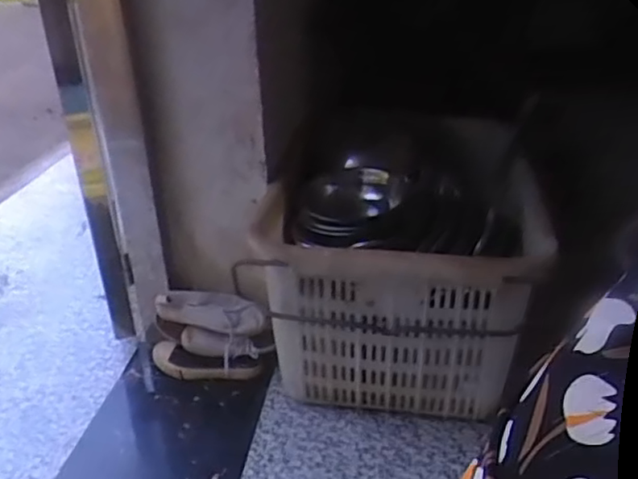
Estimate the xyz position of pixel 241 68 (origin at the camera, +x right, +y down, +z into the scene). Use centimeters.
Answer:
(-14.5, -31.7, 113.9)

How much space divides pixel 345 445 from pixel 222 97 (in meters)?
0.684

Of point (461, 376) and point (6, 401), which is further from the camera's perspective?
point (6, 401)

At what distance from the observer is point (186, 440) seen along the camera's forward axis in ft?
3.599

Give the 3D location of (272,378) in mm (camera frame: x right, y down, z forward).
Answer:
(-93, 279, 1227)

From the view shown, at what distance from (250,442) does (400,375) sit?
0.297m

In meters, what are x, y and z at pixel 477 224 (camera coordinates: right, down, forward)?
(0.310, -0.029, 1.200)

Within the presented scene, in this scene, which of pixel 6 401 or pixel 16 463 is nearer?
pixel 16 463

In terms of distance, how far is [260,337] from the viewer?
4.068 ft

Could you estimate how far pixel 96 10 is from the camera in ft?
3.469

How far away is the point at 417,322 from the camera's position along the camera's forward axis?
3.256 feet

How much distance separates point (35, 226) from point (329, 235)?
127.9cm

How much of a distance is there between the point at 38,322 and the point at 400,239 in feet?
3.136

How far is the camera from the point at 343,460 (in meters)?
1.053

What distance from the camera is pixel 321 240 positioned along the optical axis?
3.557 feet

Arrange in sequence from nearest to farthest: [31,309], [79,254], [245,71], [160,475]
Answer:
[160,475] → [245,71] → [31,309] → [79,254]

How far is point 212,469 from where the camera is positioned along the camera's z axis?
1039 mm

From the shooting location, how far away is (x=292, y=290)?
3.259ft

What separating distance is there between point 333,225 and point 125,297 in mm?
524

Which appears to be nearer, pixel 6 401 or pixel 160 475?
pixel 160 475

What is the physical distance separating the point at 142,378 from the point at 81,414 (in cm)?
13.1

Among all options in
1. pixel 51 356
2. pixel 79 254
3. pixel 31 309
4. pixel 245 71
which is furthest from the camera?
pixel 79 254

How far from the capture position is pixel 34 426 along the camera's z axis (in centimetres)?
118.3
